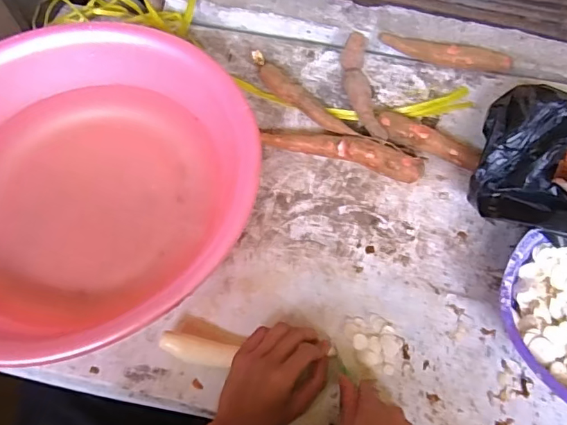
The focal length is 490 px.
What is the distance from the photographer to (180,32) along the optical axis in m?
0.78

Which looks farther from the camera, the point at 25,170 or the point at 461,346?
the point at 25,170

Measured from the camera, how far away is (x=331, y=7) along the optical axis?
0.79 metres

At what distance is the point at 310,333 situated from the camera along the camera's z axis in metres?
0.53

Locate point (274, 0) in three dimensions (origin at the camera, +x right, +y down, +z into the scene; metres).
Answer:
(-0.014, -0.348, 0.793)

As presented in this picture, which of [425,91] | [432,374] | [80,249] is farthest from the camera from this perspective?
[425,91]

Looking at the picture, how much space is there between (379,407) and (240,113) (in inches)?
14.13

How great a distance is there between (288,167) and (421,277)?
23.0 cm

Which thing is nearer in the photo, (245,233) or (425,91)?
(245,233)

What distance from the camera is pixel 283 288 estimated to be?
1.932ft

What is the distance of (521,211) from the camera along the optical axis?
59.9 cm

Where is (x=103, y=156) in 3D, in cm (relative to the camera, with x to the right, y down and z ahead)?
(-23.8, -7.5, 65.8)

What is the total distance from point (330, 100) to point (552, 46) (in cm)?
35.9

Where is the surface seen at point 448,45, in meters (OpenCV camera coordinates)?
(0.252, -0.255, 0.725)

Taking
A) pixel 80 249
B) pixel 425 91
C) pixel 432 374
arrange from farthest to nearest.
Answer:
pixel 425 91 → pixel 80 249 → pixel 432 374

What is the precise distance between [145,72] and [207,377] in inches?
15.58

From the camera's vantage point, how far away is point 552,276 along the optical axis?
54.0 cm

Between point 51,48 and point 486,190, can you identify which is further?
point 51,48

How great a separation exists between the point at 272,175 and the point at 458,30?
1.278 ft

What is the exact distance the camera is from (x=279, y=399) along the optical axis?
0.48 meters

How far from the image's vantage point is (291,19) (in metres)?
0.79

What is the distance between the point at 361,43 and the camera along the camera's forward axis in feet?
2.36

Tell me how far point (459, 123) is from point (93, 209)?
51.6cm
